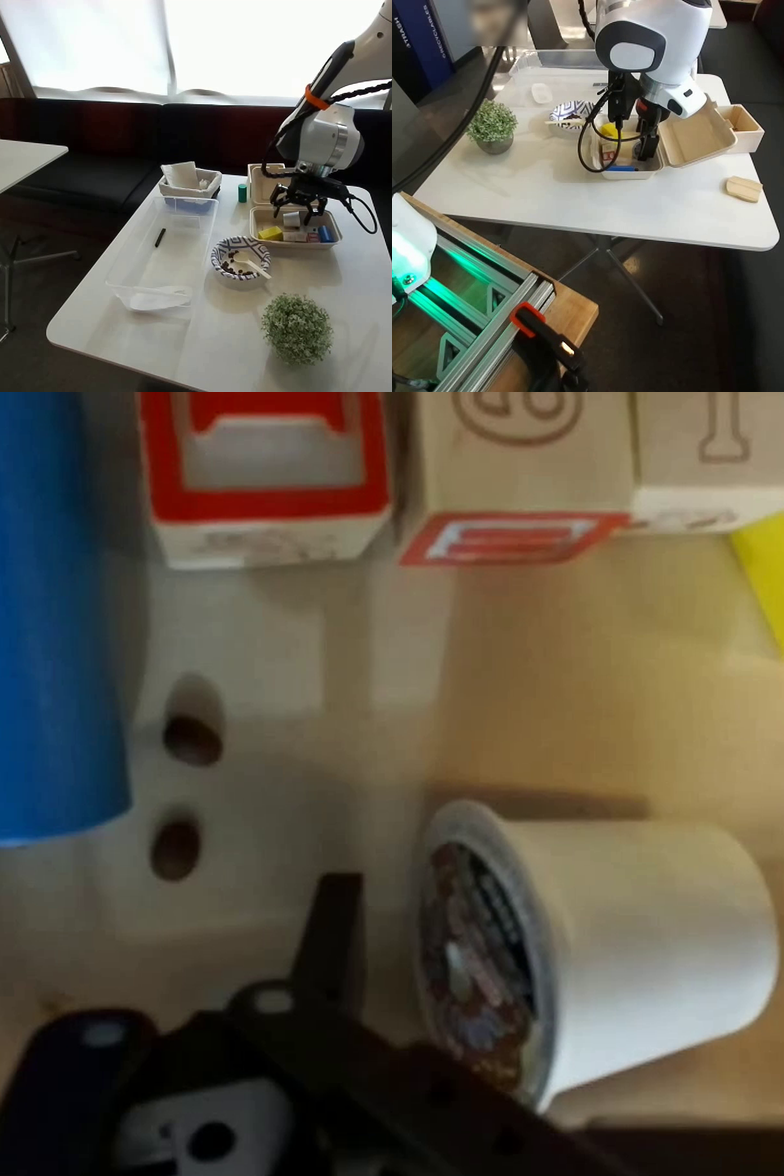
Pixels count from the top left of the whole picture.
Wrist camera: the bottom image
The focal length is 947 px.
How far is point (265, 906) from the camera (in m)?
0.165
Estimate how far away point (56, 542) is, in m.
0.125
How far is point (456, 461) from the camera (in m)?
0.124
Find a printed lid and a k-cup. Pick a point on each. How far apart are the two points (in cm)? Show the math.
Printed lid: at (482, 954), depth ≈ 13.5 cm
K-cup: at (639, 942), depth ≈ 13.0 cm
Gap in the image plane ≈ 2.1 cm
Depth gap = 13.5 − 13.0 = 0.5 cm
Straight-line distance = √(gap in the image plane² + depth gap²) = √(2.1² + 0.5²) = 2.2 cm
